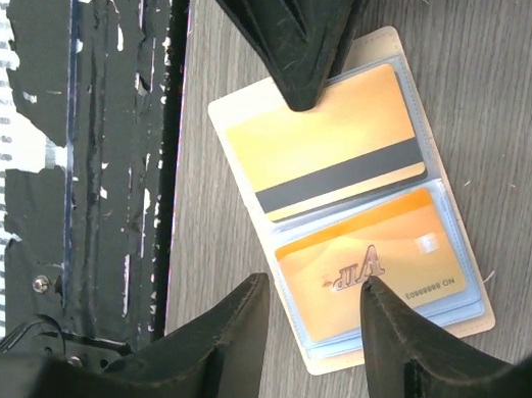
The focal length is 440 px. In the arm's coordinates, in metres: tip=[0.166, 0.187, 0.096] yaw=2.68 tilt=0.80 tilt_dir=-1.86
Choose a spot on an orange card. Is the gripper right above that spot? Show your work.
Orange card: pixel (387, 244)
Spot straight below the gripper: (340, 253)
Gap right in the image ≈ 0.024 m
Gap up in the image ≈ 0.005 m
Image right, in the arm's axes = (cos(yaw), sin(yaw)) = (cos(2.68), sin(2.68)) = (-0.895, 0.445)
Image up, in the arm's axes = (-sin(yaw), cos(yaw)) = (-0.445, -0.895)
Move = gap right × image right + gap up × image up = 0.024 × (-0.895, 0.445) + 0.005 × (-0.445, -0.895) = (-0.024, 0.006) m
New position = tip + move = (0.166, 0.187) + (-0.024, 0.006) = (0.142, 0.193) m
Distance to move = √((-0.024)² + 0.006²) = 0.025 m
Lined up (within 0.02 m)? 0.025 ≥ 0.02, so no
